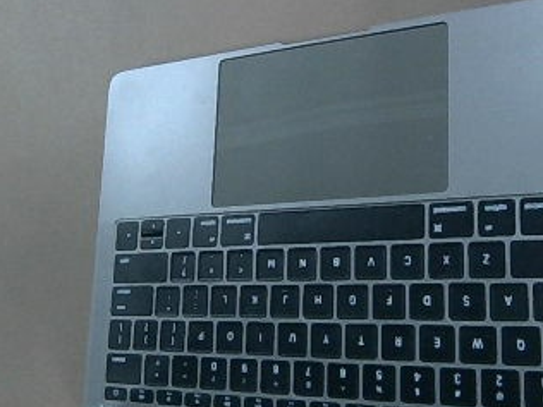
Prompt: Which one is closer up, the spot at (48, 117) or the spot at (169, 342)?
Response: It's the spot at (169, 342).

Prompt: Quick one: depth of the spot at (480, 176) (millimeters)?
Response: Somewhere near 357 millimeters.

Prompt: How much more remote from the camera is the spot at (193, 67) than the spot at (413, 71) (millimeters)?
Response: Estimated 77 millimeters.

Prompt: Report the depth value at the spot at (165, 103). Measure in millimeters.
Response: The depth is 468 millimeters.

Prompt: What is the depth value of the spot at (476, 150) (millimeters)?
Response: Estimated at 360 millimeters.

